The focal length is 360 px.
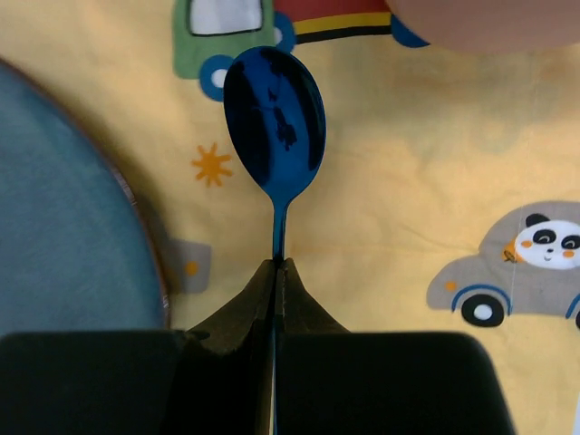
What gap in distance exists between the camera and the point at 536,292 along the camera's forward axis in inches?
6.06

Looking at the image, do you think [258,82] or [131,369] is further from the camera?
[258,82]

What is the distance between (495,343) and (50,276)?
21.8 centimetres

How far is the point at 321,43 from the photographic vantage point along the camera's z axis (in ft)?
0.449

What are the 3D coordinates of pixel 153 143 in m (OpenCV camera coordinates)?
(-0.061, -0.034, 0.157)

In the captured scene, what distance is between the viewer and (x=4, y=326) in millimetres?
193

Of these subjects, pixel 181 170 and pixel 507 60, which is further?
pixel 181 170

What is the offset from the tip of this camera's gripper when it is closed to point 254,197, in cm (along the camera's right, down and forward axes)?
(-1.1, -2.9, 0.9)

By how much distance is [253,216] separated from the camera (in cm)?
16.1

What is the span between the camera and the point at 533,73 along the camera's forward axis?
0.428 ft

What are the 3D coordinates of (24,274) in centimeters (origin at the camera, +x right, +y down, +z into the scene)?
(-13.8, 2.8, 18.2)

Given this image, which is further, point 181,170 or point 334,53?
point 181,170

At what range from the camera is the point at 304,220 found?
159 mm

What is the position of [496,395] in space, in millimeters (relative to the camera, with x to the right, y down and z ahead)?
(17, 15, 30)

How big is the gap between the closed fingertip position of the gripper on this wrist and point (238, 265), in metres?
0.028

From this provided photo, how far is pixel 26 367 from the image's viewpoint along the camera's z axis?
0.104ft

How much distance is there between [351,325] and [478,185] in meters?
0.084

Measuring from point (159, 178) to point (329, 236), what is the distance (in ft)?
0.265

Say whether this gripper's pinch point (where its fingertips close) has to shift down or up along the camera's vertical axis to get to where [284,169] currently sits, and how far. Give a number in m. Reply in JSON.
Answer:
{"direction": "up", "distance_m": 0.038}

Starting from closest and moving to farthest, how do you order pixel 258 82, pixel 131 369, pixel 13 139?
pixel 131 369 < pixel 258 82 < pixel 13 139

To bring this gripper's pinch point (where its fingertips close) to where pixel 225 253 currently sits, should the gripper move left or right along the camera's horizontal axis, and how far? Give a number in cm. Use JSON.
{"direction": "left", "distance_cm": 2.6}

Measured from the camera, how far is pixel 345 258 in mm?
161

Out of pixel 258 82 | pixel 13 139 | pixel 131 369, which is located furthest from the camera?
pixel 13 139

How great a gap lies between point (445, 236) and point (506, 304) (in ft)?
0.139

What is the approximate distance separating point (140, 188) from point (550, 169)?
173 mm

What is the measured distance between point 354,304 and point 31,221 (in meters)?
0.160

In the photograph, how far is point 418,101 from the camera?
139mm
